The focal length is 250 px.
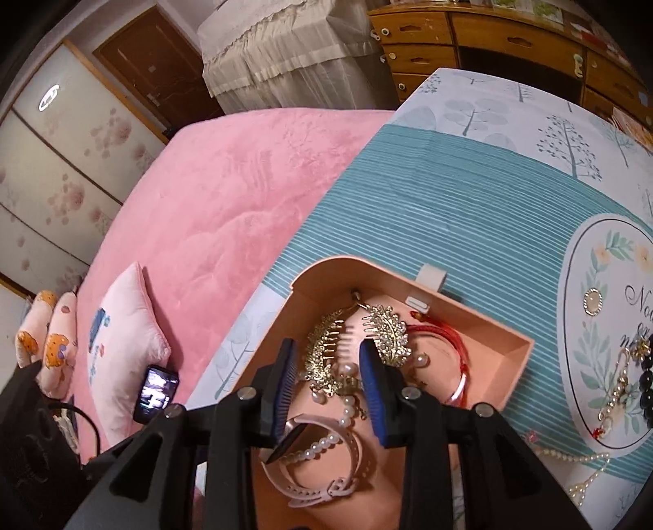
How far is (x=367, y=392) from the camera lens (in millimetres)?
92

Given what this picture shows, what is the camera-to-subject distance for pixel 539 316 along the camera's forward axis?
0.121m

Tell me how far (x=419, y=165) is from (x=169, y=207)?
2.743 ft

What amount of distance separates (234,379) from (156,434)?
15.4 cm

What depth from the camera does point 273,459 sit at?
0.138 meters

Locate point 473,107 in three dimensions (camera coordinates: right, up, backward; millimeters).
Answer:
(179, 213, -212)

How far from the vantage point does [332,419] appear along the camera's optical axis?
14.8cm

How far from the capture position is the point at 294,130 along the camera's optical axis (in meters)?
0.562

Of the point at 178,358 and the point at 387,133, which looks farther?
the point at 178,358

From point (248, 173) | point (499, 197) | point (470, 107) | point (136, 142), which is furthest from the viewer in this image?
point (136, 142)

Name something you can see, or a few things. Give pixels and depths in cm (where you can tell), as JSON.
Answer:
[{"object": "phone", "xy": [157, 387], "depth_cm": 38.6}, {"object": "pearl necklace", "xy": [588, 469]}, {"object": "gold leaf hair comb", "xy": [327, 355], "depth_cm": 16.3}, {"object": "red cord bracelet", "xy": [453, 351]}, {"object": "pink open box", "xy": [510, 347], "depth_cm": 10.0}, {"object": "pink bed", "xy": [212, 195], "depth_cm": 59.8}]

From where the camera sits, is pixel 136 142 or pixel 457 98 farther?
pixel 136 142

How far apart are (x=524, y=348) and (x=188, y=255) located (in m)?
0.622

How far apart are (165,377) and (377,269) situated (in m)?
0.480

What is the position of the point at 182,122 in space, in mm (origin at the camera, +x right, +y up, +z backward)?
(-1693, 1855, -2118)

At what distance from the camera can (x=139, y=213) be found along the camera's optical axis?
909mm

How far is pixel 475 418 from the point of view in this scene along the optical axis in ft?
0.203

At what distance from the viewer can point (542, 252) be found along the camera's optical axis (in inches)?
5.24
